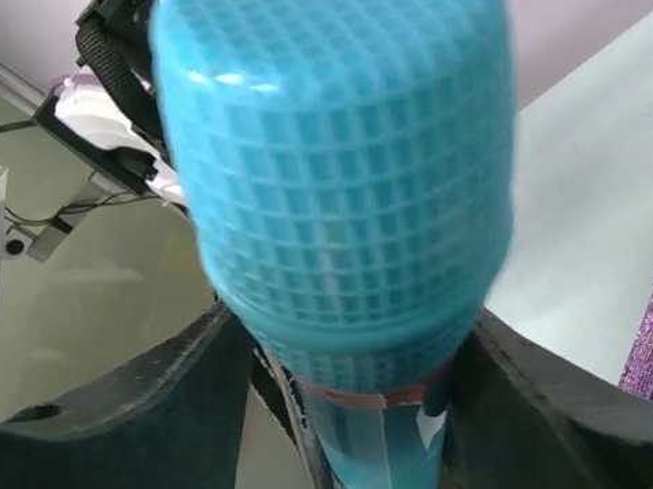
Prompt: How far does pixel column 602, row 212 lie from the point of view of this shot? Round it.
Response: The depth is 54 cm.

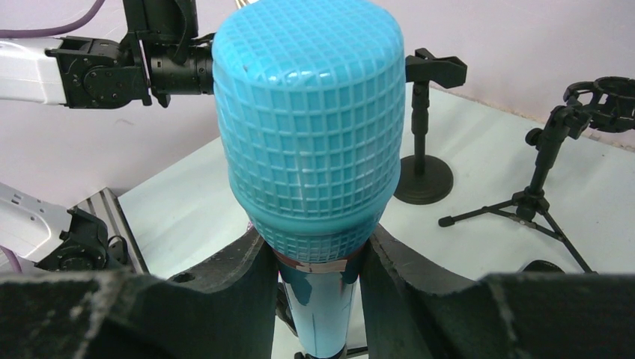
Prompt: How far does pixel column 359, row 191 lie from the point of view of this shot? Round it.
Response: The depth is 7 cm.

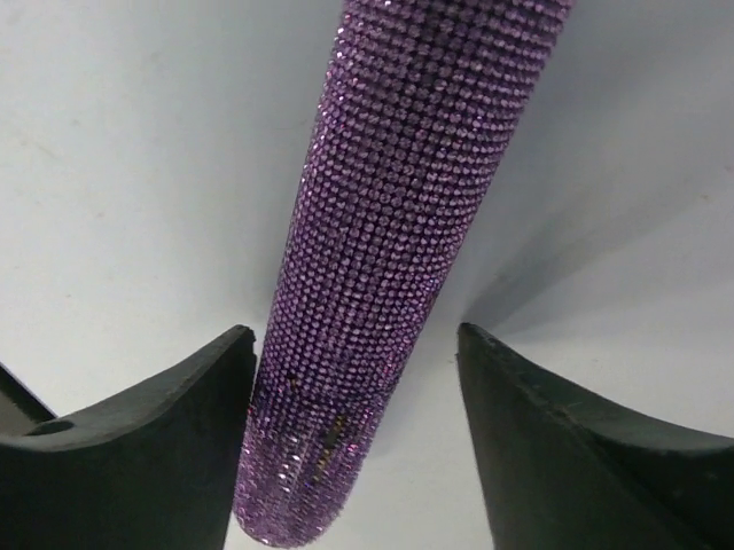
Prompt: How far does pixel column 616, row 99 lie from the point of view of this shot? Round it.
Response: The depth is 12 cm.

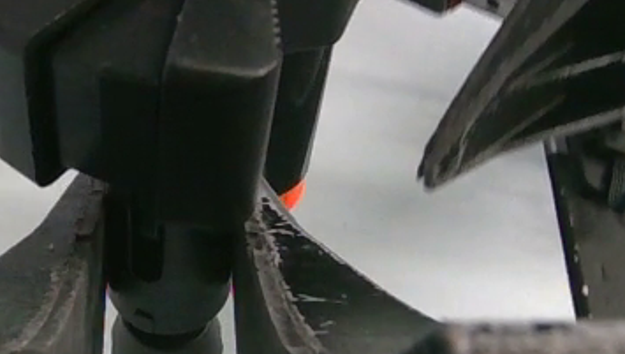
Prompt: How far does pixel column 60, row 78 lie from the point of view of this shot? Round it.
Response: The depth is 9 cm.

